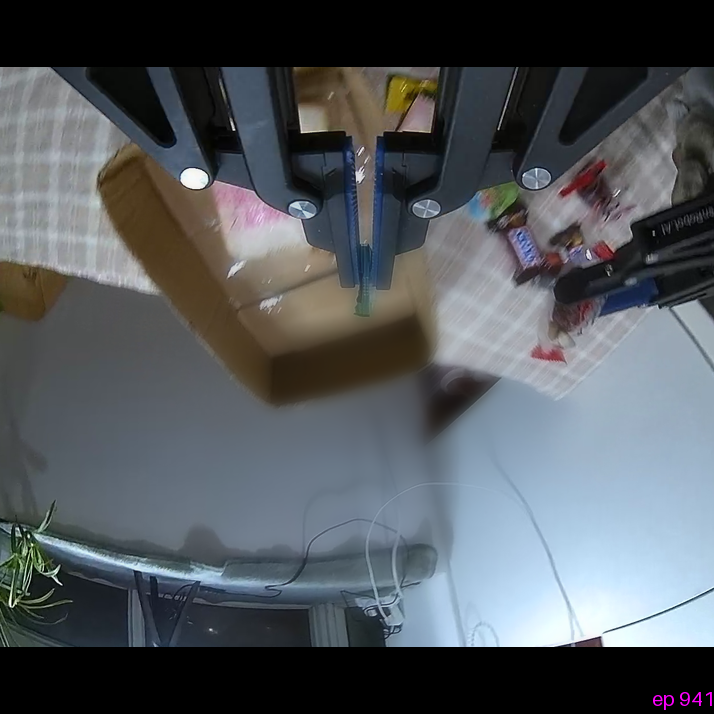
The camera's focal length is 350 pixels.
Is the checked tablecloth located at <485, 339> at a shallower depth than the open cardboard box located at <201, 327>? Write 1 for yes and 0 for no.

0

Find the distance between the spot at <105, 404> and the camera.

52.9 cm.

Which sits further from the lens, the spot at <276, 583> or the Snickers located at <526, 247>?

The spot at <276, 583>.

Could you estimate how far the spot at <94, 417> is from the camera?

50.3 cm.

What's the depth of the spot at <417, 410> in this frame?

90.3 cm.

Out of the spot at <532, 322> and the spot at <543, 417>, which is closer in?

The spot at <532, 322>.

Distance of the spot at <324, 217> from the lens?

8.4 cm.

